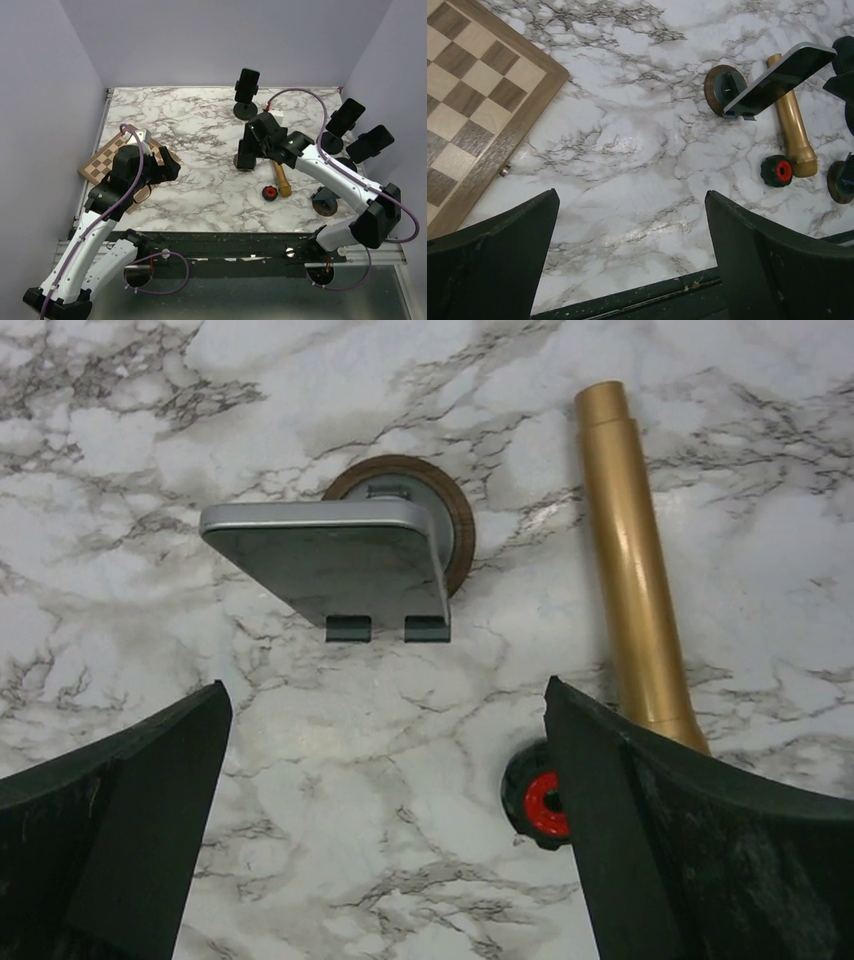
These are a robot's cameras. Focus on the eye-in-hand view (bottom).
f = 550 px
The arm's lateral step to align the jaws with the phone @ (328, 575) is 23 millimeters to the left.
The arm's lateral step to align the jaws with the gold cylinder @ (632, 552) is 119 millimeters to the right.
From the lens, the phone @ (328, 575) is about 205 millimeters away.
